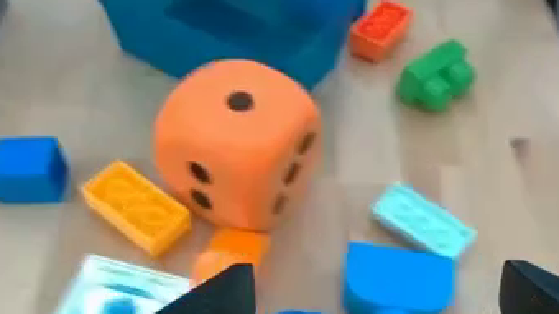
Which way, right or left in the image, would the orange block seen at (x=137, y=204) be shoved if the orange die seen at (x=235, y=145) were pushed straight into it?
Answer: left
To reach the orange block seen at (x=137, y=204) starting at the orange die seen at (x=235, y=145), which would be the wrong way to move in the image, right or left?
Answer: right
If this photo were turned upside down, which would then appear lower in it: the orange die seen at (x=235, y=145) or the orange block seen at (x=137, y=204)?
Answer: the orange die
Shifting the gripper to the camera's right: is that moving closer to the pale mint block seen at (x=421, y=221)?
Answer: yes
